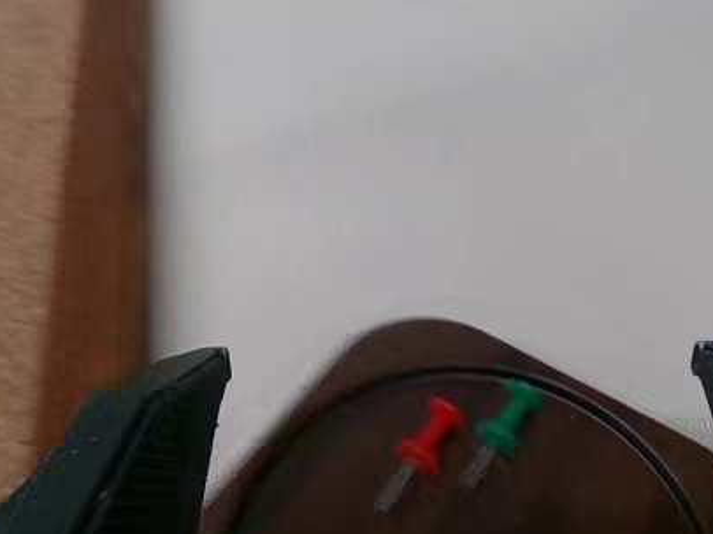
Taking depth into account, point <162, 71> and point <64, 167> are 57 mm apart.
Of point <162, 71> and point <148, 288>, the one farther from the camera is point <162, 71>.
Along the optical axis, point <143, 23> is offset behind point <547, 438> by 110 mm.
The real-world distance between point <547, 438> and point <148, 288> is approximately 101 mm.
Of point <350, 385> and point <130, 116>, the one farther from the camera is point <130, 116>.
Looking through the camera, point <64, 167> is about 189 mm away.
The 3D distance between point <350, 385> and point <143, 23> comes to 162 mm.
